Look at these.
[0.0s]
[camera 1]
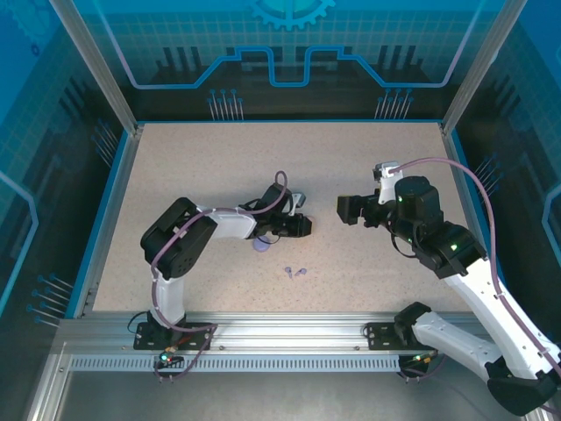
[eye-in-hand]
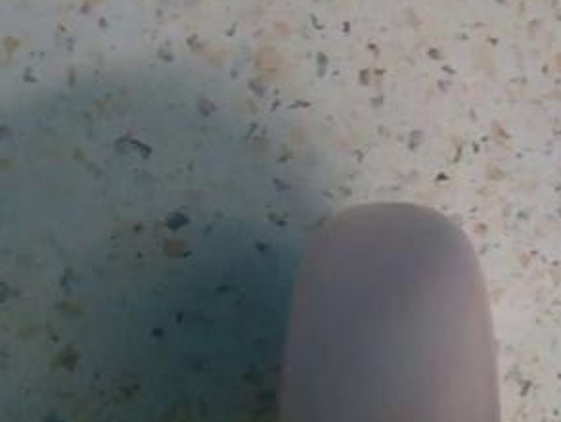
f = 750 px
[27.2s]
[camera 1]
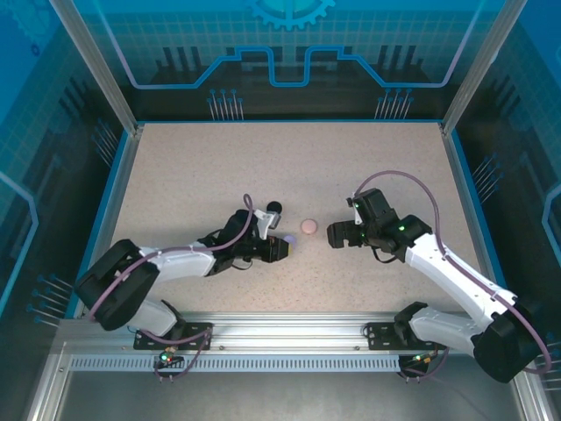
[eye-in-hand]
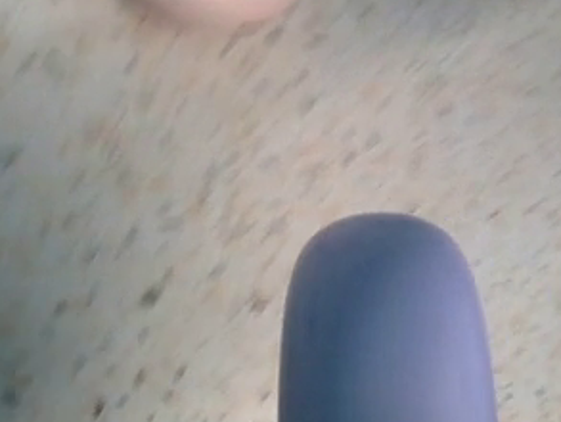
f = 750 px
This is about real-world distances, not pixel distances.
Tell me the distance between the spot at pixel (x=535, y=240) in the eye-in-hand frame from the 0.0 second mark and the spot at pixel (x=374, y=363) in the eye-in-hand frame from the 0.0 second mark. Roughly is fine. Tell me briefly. Estimated: 82 millimeters.
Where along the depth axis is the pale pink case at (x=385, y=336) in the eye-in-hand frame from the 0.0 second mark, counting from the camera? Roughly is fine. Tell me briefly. Looks like 62 millimeters.
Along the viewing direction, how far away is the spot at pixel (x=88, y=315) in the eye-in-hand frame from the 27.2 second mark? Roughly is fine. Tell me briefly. 144 millimeters from the camera.
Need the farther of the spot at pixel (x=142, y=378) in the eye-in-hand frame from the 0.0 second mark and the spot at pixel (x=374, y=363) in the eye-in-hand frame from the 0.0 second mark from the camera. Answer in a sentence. The spot at pixel (x=142, y=378) in the eye-in-hand frame from the 0.0 second mark is more distant.
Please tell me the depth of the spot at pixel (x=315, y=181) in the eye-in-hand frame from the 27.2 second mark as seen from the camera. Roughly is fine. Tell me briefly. The depth is 179 millimeters.
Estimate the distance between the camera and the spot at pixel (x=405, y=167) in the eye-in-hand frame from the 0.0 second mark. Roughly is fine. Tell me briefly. 117 millimeters, roughly.
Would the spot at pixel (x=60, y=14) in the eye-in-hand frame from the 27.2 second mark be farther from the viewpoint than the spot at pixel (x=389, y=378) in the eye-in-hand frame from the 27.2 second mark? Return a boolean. true
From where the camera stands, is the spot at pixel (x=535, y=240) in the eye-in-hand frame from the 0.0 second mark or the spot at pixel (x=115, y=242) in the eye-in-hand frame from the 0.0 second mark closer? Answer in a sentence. The spot at pixel (x=115, y=242) in the eye-in-hand frame from the 0.0 second mark is nearer.
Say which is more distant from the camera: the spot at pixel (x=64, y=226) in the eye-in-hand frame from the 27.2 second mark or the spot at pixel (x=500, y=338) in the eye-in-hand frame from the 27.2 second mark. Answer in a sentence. I'd go with the spot at pixel (x=500, y=338) in the eye-in-hand frame from the 27.2 second mark.
